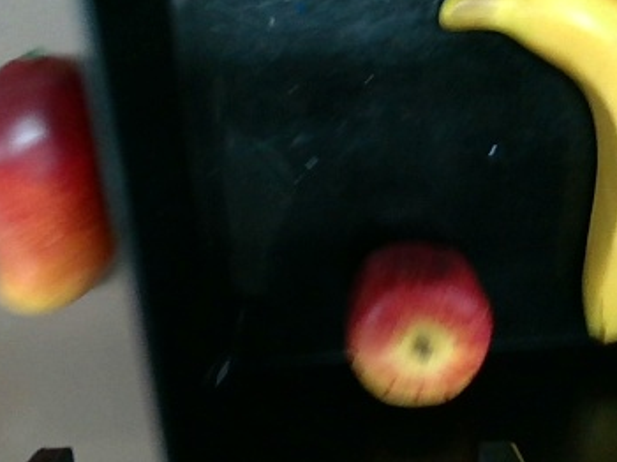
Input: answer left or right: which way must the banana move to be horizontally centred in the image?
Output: left
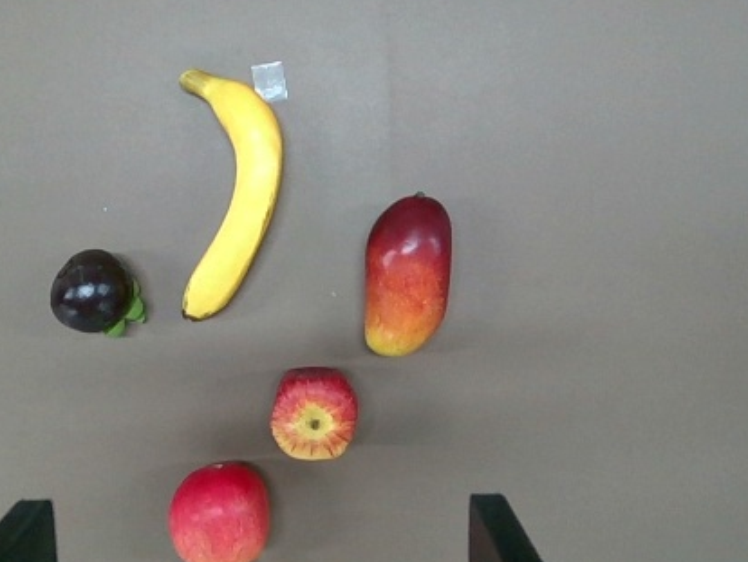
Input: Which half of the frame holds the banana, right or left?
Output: left
